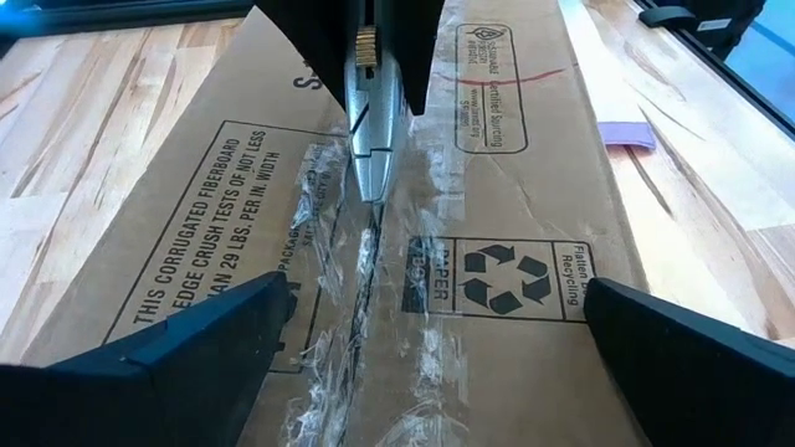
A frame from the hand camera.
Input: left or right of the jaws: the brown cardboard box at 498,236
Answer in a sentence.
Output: To reach the brown cardboard box at 498,236, the hand has to go right.
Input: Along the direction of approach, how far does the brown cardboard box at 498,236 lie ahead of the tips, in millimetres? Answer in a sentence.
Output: Projected onto the approach axis, the distance from the fingertips to the brown cardboard box at 498,236 comes to 24 mm.
